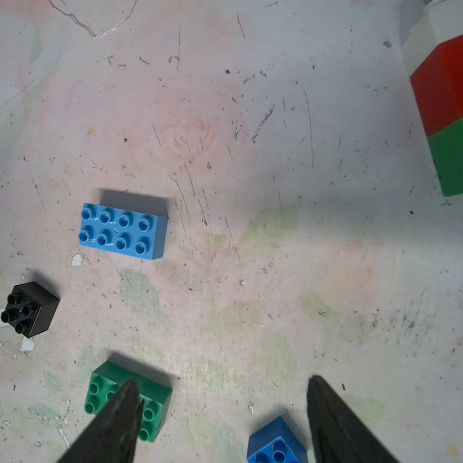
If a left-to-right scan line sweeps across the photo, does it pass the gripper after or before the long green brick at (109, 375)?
after
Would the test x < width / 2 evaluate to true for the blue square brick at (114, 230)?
yes
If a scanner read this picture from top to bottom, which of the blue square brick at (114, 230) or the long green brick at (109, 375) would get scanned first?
the blue square brick
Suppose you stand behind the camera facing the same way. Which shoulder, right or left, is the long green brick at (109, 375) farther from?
right
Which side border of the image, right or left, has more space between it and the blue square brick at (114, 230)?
right
